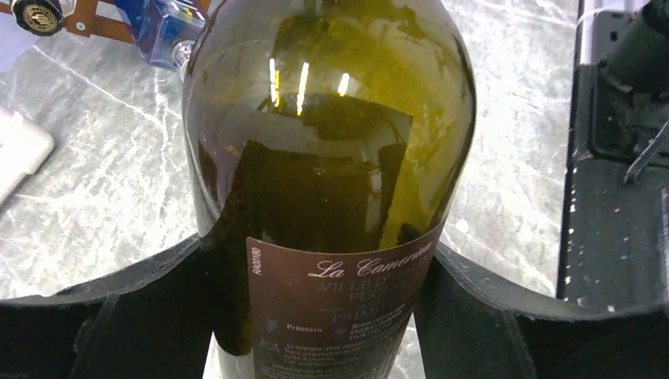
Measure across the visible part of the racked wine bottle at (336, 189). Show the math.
Real size ≈ 6.1 cm
Edge pixels: (194, 189), (453, 189)
Apparent size = 453 - 194 = 259 px
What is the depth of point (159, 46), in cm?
30.6
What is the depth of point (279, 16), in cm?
6.5
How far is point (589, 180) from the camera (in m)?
0.283
